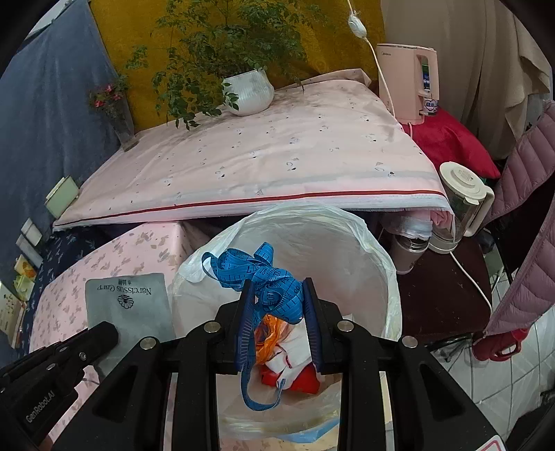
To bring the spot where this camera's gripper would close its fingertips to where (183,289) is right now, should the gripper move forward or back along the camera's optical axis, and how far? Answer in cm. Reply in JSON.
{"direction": "forward", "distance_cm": 11.0}

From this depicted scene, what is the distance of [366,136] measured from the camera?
35.4 cm

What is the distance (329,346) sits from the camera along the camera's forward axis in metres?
0.071

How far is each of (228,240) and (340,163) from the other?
0.631 ft

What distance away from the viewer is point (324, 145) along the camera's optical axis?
351 mm

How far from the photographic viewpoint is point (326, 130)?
0.395 m

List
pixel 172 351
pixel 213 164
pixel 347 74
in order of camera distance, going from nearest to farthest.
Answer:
pixel 172 351 → pixel 213 164 → pixel 347 74

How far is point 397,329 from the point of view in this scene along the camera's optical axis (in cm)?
14.7

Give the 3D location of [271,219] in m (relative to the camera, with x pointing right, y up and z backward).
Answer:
(-0.010, 0.018, -0.280)

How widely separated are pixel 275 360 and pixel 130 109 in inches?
52.27

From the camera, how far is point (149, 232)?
361 mm

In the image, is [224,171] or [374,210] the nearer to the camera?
[374,210]

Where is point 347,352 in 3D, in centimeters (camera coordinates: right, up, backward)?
(2.5, -4.4, -6.8)

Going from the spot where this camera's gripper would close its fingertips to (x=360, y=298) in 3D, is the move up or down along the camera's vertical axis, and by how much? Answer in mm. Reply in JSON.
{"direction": "down", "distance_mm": 54}

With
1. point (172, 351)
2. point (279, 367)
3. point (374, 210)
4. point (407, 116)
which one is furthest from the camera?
point (407, 116)

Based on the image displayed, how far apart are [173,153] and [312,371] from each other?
603 millimetres

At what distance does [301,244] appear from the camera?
0.302m

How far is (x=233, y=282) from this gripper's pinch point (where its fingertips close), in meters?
0.031

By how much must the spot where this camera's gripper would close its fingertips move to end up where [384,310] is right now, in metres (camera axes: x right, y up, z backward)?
(0.097, -0.035, -0.044)

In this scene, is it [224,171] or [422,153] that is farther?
[224,171]

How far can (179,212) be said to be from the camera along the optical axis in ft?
1.111

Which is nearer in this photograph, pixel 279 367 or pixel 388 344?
pixel 388 344

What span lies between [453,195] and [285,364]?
483 mm

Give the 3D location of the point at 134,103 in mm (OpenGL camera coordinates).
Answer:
(-789, 708, -811)

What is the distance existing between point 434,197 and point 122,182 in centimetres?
75.3

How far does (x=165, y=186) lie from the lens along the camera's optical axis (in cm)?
37.7

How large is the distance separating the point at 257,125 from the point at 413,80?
0.456 meters
